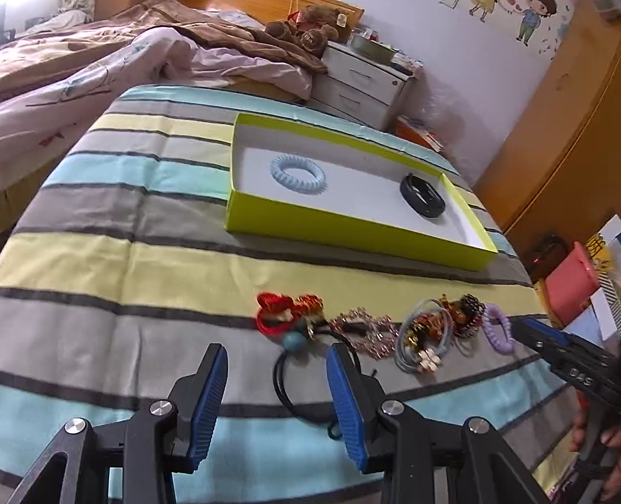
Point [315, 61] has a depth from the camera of 46.0 inches.
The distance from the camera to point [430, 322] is 8.2 inches.
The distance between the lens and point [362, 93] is 47.6 inches.
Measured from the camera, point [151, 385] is 4.6 inches away.
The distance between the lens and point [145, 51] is 19.3 inches.
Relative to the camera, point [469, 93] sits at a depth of 52.8 inches.
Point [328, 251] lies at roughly 9.0 inches from the camera.
